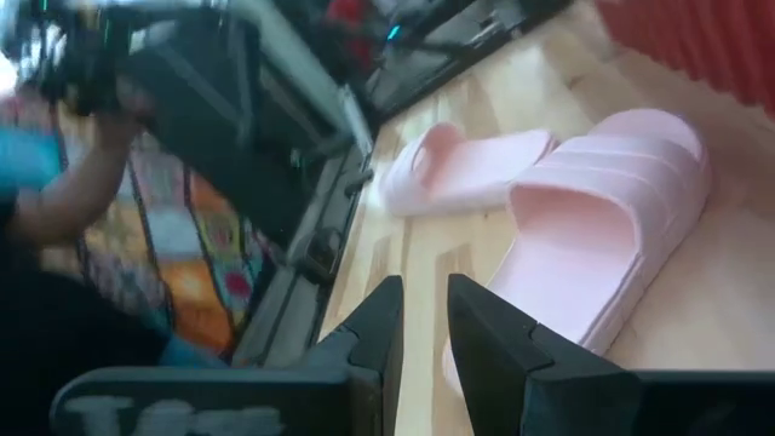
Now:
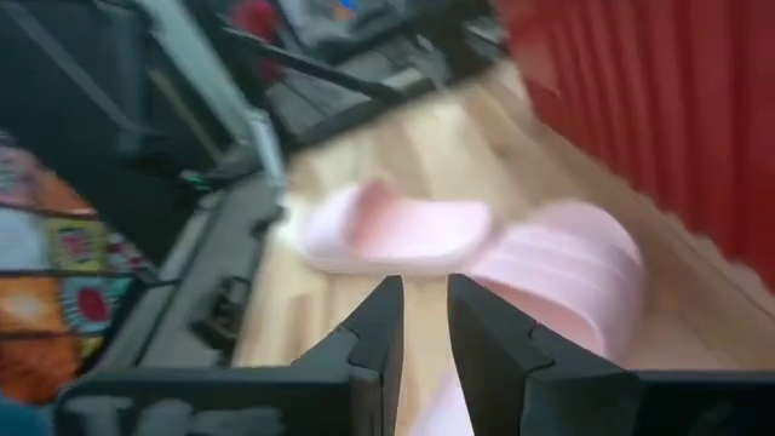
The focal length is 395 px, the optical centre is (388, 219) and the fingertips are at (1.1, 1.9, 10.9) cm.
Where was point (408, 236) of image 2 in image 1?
[474, 172]
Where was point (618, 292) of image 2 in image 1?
[662, 178]
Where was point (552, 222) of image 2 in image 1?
[607, 130]
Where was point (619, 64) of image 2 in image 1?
out of view
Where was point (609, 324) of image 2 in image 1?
[646, 207]
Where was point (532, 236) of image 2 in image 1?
[578, 143]
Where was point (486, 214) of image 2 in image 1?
[547, 138]
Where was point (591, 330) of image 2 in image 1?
[626, 216]
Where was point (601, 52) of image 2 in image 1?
out of view
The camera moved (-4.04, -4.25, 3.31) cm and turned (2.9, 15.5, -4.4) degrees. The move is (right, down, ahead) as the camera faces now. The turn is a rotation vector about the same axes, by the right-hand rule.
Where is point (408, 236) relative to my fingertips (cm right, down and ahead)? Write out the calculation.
Same point in image 1: (474, 172)
Lens distortion: small
With the camera's turn undone = (474, 172) rotated by (-2.9, -15.5, 4.4) degrees = (368, 196)
Parallax in x = 368 - 408 = -40 px
Pixels from centre = 368 - 388 = -20 px
Depth = (focal length * move right - pixels from centre * move ahead) / parallax = (395 * (-4.04) - (-20) * 3.31) / (-40) = (-1595.8 - (-66.2)) / (-40) = -1529.6 / (-40) = 38.2 cm
Right of the camera = (x - centre x) * depth / focal length = (408 - 388) * 38.2 / 395 = 1.9 cm
Down from the camera = (y - centre y) * depth / focal length = (236 - 219) * 38.2 / 395 = 1.6 cm
Offset = (right, down, depth) - fingertips = (1.9, 1.6, 38.2) - (1.1, 1.9, 10.9) = (0.8, -0.3, 27.3) cm
If I closed now, would that point be between the fingertips? no
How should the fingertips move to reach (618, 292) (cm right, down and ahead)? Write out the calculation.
Same point in image 1: (662, 178)
Lens distortion: small
With the camera's turn undone = (662, 178) rotated by (-2.9, -15.5, 4.4) degrees = (527, 217)
Parallax in x = 527 - 618 = -91 px
Pixels from centre = 527 - 388 = 139 px
Depth = (focal length * move right - pixels from centre * move ahead) / parallax = (395 * (-4.04) - 139 * 3.31) / (-91) = (-1595.8 - 460.09) / (-91) = -2055.89 / (-91) = 22.6 cm
Right of the camera = (x - centre x) * depth / focal length = (618 - 388) * 22.6 / 395 = 13.2 cm
Down from the camera = (y - centre y) * depth / focal length = (292 - 219) * 22.6 / 395 = 4.2 cm
Offset = (right, down, depth) - fingertips = (13.2, 4.2, 22.6) - (1.1, 1.9, 10.9) = (12.1, 2.3, 11.7) cm
If I closed now, would that point be between the fingertips? no
